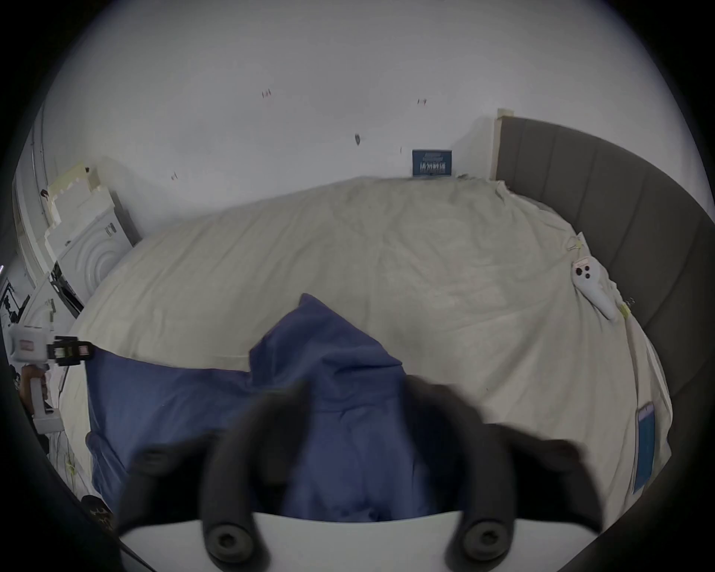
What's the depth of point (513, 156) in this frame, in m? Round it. 0.52 metres
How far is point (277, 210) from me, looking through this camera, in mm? 650 millimetres
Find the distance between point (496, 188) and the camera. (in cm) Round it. 57 centimetres
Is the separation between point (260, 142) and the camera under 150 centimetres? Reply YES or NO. YES
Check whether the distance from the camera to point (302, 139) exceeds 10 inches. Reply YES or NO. YES
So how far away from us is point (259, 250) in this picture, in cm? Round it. 46 centimetres
